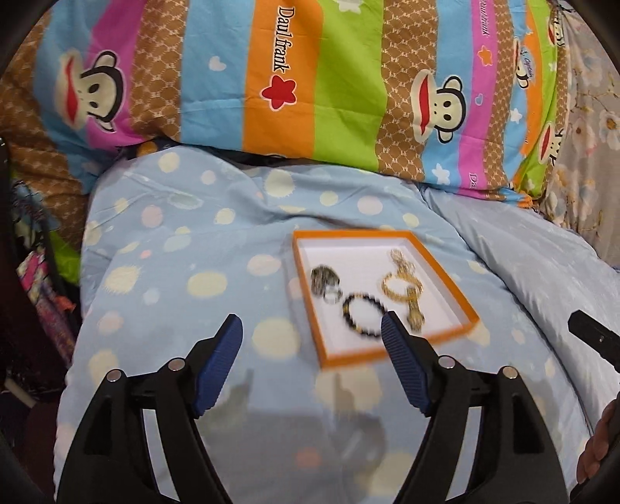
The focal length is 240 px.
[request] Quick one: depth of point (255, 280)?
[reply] About 0.295 metres.
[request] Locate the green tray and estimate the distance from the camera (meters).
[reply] The camera can't see the green tray from here.
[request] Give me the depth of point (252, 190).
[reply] About 0.405 metres.
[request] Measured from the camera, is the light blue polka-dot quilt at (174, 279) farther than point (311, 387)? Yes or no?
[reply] Yes.
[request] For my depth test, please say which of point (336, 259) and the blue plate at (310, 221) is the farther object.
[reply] I can't see the blue plate here.
